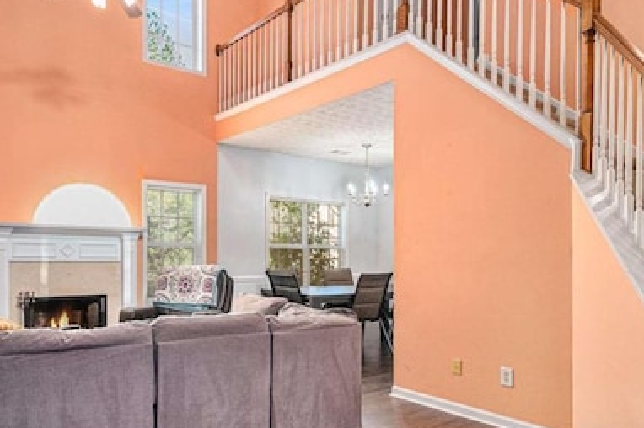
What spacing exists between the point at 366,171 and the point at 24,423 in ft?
23.0

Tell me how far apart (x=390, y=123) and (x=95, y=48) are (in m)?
3.70

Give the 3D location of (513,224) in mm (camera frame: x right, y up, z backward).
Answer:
(1317, -91, -3787)

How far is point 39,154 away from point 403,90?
408 cm

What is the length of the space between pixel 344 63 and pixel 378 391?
10.3 ft

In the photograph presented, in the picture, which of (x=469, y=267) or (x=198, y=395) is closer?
(x=198, y=395)

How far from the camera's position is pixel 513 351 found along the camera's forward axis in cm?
373

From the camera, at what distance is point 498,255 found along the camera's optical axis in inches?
152

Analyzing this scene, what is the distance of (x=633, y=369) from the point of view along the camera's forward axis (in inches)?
107

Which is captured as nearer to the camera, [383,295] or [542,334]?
[542,334]

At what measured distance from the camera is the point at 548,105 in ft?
12.5

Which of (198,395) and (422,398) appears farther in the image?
(422,398)

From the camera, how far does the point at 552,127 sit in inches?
142

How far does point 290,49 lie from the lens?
20.5ft

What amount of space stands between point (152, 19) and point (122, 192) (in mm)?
2426

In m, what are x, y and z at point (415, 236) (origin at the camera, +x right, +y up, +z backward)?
(0.77, -0.20, -4.45)

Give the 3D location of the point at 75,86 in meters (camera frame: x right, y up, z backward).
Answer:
(-2.96, 1.51, -6.07)

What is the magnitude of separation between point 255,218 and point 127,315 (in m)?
2.67

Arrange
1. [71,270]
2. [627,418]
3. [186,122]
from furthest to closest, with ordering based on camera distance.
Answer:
1. [186,122]
2. [71,270]
3. [627,418]

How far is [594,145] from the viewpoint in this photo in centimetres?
346

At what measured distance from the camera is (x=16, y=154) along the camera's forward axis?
5.56 meters

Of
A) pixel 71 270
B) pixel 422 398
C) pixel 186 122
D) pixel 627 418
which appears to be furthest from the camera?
pixel 186 122

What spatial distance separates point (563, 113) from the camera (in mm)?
3705
